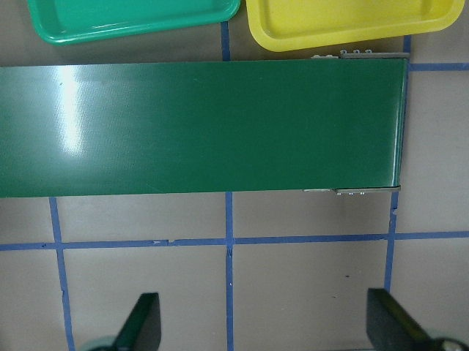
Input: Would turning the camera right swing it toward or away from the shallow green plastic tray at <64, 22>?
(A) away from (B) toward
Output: (A) away from
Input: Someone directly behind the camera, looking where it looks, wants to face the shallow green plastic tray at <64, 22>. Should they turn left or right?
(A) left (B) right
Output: (A) left
